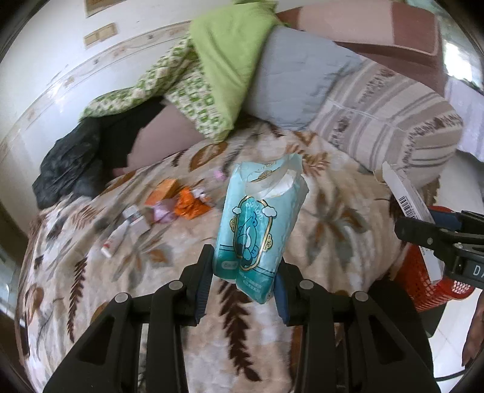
**Question:** Seen from the camera, which is farther off, the white tube or the green quilt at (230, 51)?
**Answer:** the green quilt

**Question:** Quick check: width of the teal tissue packet? Roughly is fine.
**Answer:** around 4 cm

**Question:** Between the leaf-patterned blanket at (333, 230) and the small white box at (135, 216), what's closest to the camera?
**Answer:** the leaf-patterned blanket

**Question:** Estimate how far from the lens the orange box at (162, 192) is. Roughly is fine.
**Answer:** around 42 cm

**Question:** How far do you reckon the leaf-patterned blanket is from the teal tissue packet at (257, 224)? Roughly is fine.
**Answer:** around 23 cm

**Question:** Farther one, the orange wrapper or the teal tissue packet?
**Answer:** the orange wrapper

**Question:** Depth reading at the striped bolster? Roughly is fine.
**Answer:** around 28 cm

